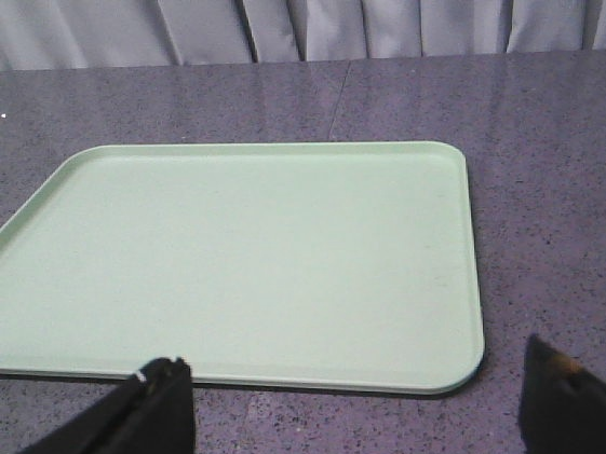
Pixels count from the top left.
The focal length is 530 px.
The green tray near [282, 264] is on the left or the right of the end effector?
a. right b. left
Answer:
b
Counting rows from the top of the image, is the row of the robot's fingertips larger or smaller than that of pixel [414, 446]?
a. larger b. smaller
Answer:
b
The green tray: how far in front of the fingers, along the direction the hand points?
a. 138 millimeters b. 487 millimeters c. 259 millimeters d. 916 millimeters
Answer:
c
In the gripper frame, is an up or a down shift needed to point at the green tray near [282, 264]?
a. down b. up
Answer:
a
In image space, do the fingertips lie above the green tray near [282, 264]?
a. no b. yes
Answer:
a
